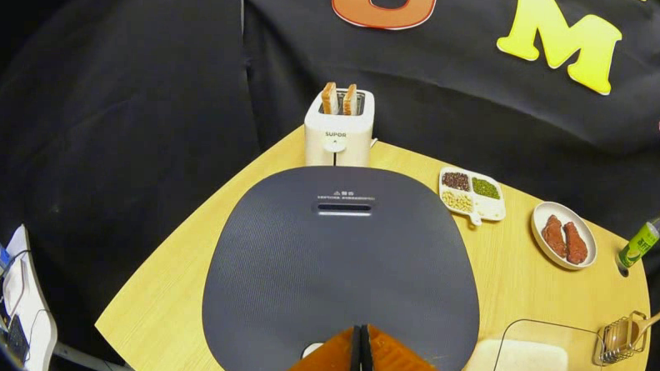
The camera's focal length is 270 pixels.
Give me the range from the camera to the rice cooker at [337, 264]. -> 18.4 centimeters
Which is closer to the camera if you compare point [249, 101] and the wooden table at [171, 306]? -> the wooden table at [171, 306]
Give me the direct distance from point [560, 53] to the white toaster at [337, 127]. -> 59.4 centimeters
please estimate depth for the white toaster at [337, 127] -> 40.1 centimeters
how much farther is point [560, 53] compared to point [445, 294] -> 22.6 centimeters
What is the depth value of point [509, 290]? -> 31.9 centimeters
